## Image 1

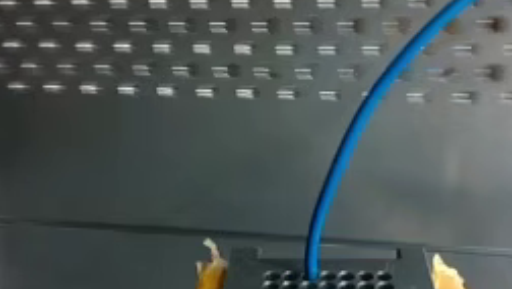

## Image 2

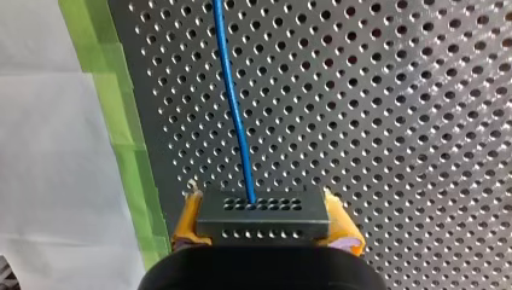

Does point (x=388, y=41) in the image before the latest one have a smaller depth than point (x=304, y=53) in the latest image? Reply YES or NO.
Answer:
YES
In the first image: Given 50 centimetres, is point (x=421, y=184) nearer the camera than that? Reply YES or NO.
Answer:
YES
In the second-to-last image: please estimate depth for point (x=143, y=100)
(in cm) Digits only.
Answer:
30.7
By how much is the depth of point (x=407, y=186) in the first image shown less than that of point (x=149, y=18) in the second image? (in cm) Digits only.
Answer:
6.1
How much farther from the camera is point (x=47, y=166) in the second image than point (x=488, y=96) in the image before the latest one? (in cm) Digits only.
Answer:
18.7
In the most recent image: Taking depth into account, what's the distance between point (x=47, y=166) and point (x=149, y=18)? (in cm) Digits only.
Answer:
23.8
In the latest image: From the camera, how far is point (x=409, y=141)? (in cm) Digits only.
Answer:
34.2
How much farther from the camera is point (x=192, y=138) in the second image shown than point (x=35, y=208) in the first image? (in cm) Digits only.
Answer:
5.0
